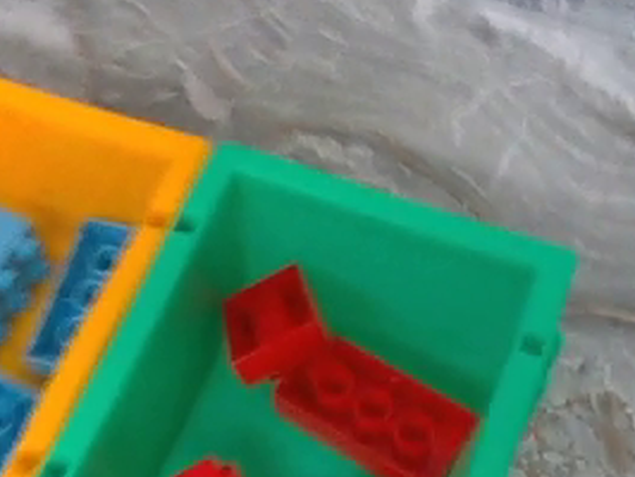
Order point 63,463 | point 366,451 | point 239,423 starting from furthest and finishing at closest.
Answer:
point 239,423 → point 366,451 → point 63,463

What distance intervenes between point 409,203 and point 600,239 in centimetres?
11.9

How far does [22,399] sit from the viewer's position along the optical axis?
0.323 m

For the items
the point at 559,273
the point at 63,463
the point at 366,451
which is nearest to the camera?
the point at 63,463

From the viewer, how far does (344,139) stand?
0.416 m

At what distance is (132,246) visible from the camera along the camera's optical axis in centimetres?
29.6

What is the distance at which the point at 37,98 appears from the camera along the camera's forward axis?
328mm

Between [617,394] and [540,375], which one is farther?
[617,394]

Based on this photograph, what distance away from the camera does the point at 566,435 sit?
1.118 ft

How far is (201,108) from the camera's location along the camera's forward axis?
427 millimetres

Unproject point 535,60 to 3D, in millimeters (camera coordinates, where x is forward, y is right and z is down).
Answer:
(438, 95, -76)

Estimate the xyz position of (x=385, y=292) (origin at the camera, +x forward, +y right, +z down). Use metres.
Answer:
(0.322, 0.023, 0.019)

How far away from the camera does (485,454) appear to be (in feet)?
0.843

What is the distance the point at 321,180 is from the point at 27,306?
0.452ft

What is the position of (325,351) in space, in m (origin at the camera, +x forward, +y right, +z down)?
(0.333, 0.003, 0.041)

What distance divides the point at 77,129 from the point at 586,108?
0.220 m

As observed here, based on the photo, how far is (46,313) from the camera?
1.112 feet

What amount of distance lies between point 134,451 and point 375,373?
89 millimetres

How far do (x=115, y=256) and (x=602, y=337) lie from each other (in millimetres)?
188

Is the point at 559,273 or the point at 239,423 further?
the point at 239,423

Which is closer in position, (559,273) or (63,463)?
(63,463)

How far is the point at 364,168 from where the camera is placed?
1.336ft

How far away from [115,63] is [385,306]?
196 millimetres
